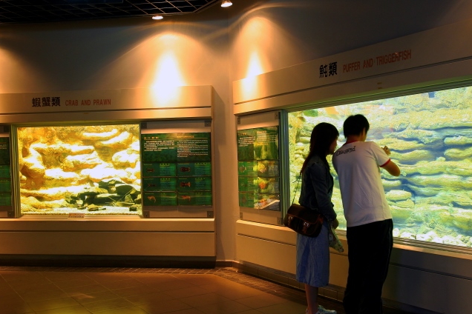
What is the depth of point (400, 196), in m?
5.566
